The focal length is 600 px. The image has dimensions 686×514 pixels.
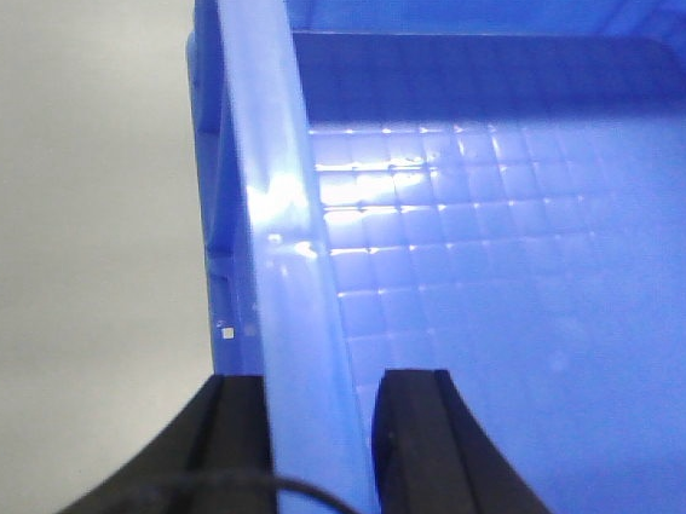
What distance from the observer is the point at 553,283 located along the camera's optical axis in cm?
31.0

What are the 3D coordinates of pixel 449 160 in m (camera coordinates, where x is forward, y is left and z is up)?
(0.326, -0.058, 0.053)

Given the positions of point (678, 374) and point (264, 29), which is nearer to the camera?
point (264, 29)

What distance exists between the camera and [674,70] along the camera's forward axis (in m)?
0.378

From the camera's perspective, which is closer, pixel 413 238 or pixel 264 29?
pixel 264 29

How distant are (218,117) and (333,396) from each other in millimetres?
202

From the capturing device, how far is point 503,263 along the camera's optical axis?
30.9cm

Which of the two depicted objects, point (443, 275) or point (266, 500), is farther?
point (443, 275)

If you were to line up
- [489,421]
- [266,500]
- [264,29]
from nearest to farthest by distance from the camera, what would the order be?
[266,500]
[264,29]
[489,421]

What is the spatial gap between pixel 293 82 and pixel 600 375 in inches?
8.70

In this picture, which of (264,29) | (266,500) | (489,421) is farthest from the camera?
(489,421)

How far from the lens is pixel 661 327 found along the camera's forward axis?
0.312 m

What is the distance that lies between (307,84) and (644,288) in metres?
0.206

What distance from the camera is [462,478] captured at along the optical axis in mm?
81

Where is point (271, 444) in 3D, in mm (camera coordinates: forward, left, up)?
(100, 12, -31)

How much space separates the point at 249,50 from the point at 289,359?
83 millimetres

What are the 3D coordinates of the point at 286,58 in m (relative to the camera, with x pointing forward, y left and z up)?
(0.155, 0.015, 0.052)

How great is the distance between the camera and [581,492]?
0.272m

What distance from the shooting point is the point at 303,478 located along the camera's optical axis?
100 millimetres

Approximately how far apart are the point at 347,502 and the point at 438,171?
238mm

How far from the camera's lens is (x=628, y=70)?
0.372 meters

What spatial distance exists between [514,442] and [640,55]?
0.255 m

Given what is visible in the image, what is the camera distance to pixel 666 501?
278mm
